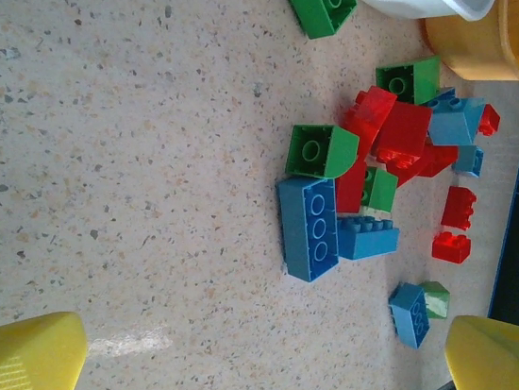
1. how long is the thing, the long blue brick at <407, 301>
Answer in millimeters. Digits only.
70
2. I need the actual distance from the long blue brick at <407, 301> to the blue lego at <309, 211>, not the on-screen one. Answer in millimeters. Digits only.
197
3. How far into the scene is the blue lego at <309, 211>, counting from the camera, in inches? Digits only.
9
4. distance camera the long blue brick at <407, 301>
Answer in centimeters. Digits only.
36
